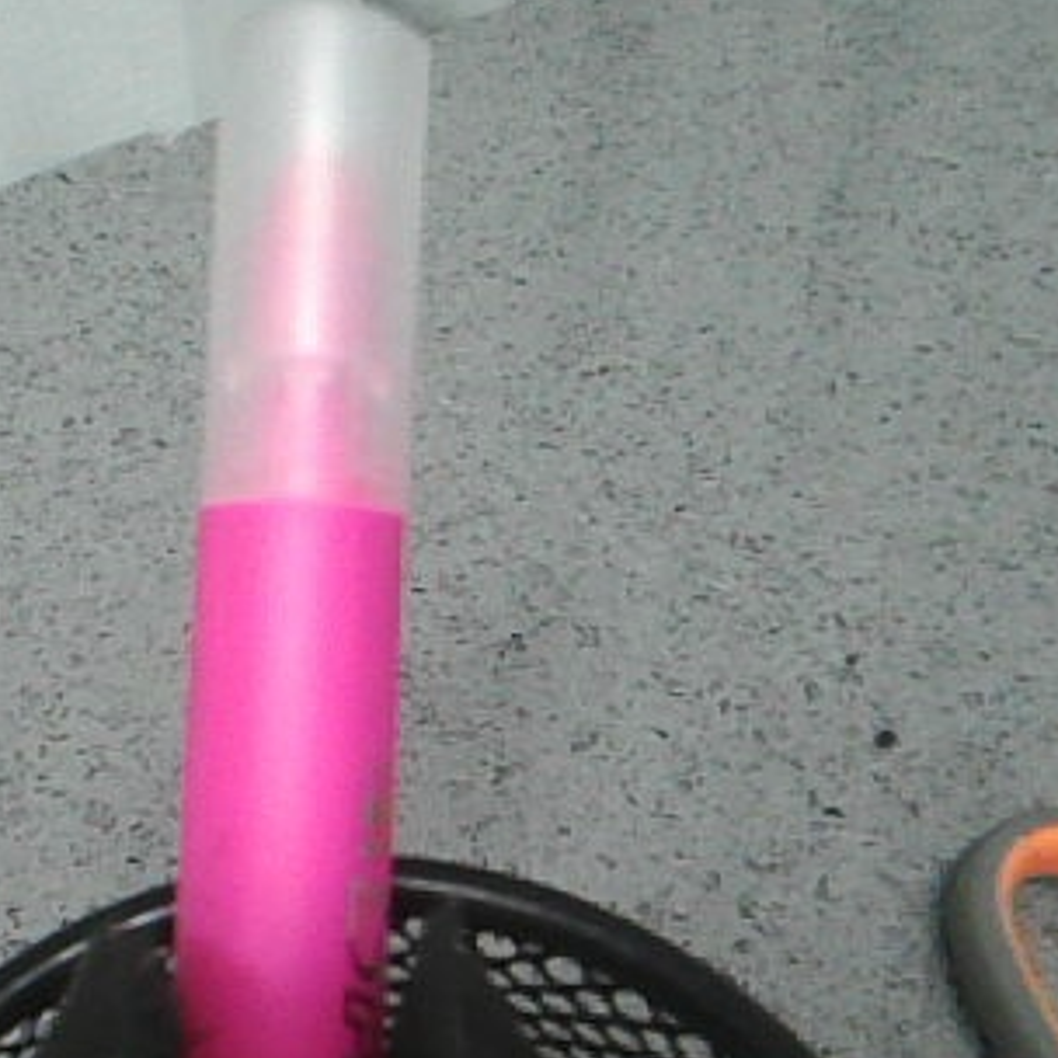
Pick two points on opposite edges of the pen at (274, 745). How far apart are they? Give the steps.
Physical size ~ 1.2 cm
Edges: (191, 741), (396, 752)
Size in pixels = sqrt((396 - 191)**2 + (752 - 741)**2) = 205 px
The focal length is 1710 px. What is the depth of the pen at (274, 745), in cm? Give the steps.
Depth = focal length * physical size / size in pixels = 1710 * 1.2 / 205 = 10.0 cm
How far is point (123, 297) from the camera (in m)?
0.364
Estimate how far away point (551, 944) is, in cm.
14.1
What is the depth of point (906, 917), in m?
0.250
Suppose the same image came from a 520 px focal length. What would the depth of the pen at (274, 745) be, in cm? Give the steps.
Depth = focal length * physical size / size in pixels = 520 * 1.2 / 205 = 3.0 cm
